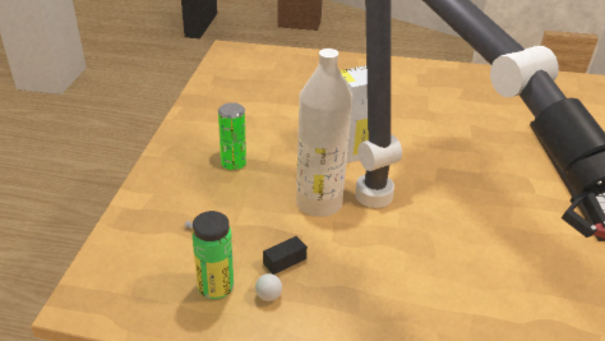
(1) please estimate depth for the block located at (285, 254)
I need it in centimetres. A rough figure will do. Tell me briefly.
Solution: 103 cm.
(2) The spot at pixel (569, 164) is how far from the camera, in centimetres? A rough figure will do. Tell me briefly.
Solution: I'd estimate 74 cm.
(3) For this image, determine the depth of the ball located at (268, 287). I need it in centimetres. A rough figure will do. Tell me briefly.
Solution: It's roughly 96 cm from the lens.
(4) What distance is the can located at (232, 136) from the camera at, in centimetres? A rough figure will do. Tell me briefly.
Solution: It's about 120 cm away.
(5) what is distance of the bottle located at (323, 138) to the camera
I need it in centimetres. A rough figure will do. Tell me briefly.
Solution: It's 105 cm away.
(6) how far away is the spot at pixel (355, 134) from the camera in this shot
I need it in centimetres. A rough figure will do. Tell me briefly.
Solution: Around 125 cm.
